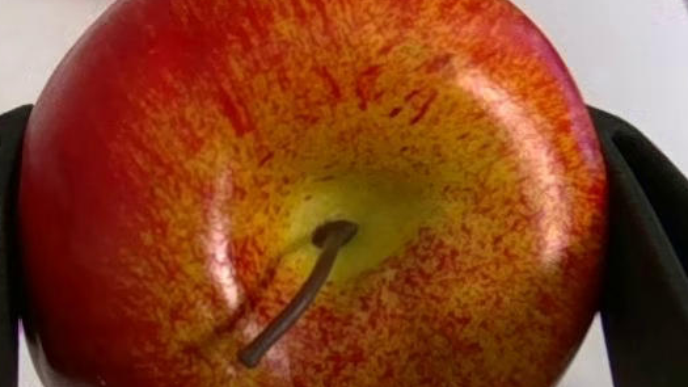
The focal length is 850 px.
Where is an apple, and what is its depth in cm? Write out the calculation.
Location: (311, 179)
Endpoints: (17, 223), (604, 223)
Apparent size = 604 - 17 = 587 px
True size ≈ 6.6 cm
Distance = focal length · true size / apparent size = 850 · 6.6 / 587 = 9.6 cm
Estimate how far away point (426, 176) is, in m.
0.091
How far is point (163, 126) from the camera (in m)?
0.087
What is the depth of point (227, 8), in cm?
9.0
